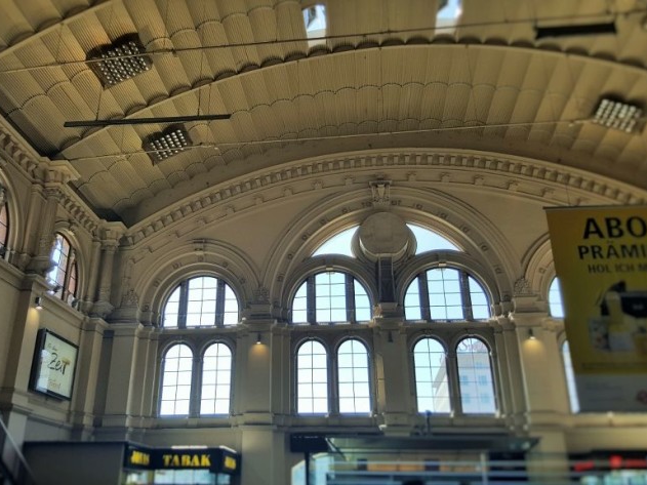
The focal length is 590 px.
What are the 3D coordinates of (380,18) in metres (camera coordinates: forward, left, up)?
(14.22, -1.36, 5.32)

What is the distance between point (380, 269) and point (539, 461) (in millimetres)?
8853

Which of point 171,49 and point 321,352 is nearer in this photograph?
point 171,49

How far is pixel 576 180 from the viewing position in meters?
18.3

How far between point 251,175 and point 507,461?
1224 centimetres

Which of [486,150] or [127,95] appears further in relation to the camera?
[486,150]

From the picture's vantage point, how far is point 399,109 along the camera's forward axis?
58.5 feet

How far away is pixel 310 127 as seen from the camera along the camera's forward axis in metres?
18.3

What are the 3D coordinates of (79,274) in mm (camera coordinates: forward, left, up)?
(17384, 7312, -952)

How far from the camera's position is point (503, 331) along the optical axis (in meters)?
17.3

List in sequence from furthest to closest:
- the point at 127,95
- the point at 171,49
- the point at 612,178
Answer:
the point at 612,178
the point at 127,95
the point at 171,49

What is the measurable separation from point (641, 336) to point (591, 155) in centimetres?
1024

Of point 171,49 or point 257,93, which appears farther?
point 257,93

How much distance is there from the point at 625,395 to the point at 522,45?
29.5ft

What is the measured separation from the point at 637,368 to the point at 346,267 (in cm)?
1007

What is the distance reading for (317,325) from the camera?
17863mm

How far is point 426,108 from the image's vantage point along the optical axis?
1777cm

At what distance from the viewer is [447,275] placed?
18361 millimetres

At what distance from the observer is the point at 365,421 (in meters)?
16.6

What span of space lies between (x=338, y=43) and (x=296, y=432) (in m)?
10.5

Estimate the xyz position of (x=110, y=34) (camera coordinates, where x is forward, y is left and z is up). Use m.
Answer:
(13.36, 4.90, 4.78)

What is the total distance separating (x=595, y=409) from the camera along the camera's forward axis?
30.5ft

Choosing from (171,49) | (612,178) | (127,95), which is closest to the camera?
(171,49)
